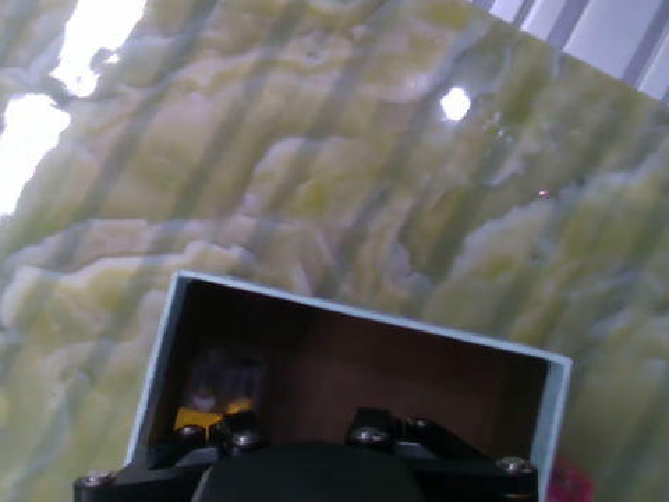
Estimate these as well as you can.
The camera is separated from point 325,251 by 29.3 centimeters.
Measured from the camera, point 347,313 is 27.3 centimeters away.
Measured in 3D, the distance from point 325,251 to point 477,234 is 7.1 centimeters.
The camera's distance to point 477,234 comes out to 29.5 centimeters.
Point 612,82 has a depth from the camera of 30.0 centimeters.
The actual distance between point 282,275 and point 130,179 is close to 8.4 centimeters.
